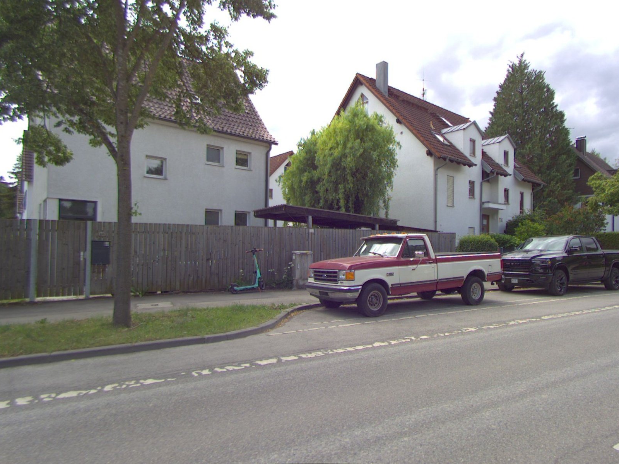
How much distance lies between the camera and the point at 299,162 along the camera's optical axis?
18438mm

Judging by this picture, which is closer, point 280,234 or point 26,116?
point 26,116

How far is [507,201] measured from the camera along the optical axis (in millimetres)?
25421

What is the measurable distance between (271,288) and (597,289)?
11.0 meters

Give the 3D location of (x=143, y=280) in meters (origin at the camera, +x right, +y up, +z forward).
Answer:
(-4.46, -1.26, 10.38)

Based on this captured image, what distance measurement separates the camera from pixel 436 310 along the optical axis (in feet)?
28.2

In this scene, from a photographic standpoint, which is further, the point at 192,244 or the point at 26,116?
the point at 192,244

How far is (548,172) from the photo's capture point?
104ft

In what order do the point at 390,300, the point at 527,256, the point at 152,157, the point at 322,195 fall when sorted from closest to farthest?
the point at 390,300, the point at 527,256, the point at 152,157, the point at 322,195

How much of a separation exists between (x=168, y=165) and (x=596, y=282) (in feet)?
58.8

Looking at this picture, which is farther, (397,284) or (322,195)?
(322,195)

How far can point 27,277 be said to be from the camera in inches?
360

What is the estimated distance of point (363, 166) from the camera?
17.1 metres

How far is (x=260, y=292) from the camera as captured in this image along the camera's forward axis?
10785mm

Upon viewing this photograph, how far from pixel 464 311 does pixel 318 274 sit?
339cm

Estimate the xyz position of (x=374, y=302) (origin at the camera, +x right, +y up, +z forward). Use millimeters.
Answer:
(1428, -1500, 8345)

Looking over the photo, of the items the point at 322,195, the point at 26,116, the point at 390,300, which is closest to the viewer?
the point at 26,116

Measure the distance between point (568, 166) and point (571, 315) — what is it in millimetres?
29838

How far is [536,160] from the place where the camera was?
32.0 m

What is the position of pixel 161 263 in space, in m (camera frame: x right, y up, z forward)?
(-4.07, -0.83, 10.61)

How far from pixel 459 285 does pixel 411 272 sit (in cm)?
192

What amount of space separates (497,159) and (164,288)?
2225 centimetres

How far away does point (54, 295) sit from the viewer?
10.1 meters
